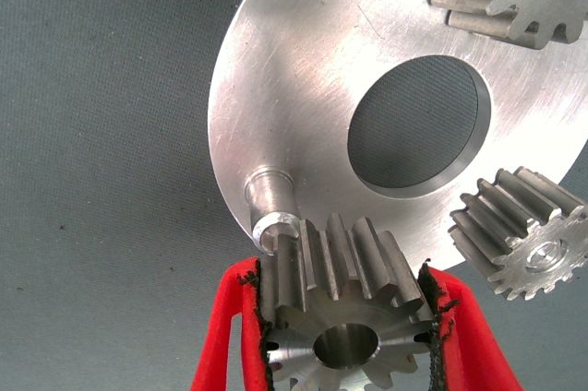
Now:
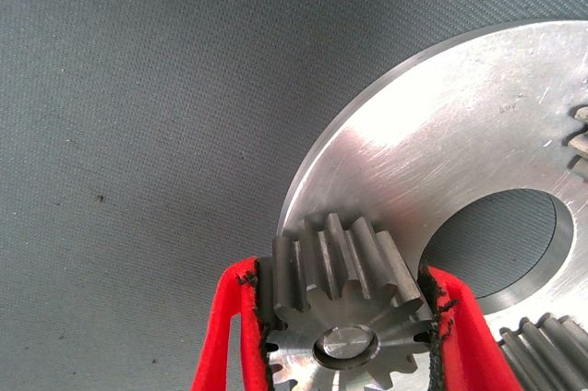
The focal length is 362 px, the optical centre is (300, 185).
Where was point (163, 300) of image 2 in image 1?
[62, 144]
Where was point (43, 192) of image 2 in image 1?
out of view
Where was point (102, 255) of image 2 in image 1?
out of view
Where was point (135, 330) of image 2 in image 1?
[35, 183]
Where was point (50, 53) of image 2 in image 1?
out of view
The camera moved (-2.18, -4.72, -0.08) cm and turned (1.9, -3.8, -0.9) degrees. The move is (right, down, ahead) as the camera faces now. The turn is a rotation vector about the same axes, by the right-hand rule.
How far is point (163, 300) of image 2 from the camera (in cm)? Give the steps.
Same point in image 1: (62, 144)
Lens distortion: small
Corrected for the turn = (62, 144) rotated by (-1.9, 3.8, 0.9) degrees = (96, 154)
Shift in y = 154 - 300 = -146 px
Pixels from centre = 154 - 185 = -31 px
Depth = (focal length * move down - pixels from centre * move ahead) / shift = (362 * (-4.72) - (-31) * (-0.08)) / (-146) = (-1708.64 - 2.48) / (-146) = -1711.12 / (-146) = 11.7 cm
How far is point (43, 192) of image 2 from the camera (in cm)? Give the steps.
Same point in image 1: out of view, so can't triangulate
Estimated depth ≈ 9.5 cm
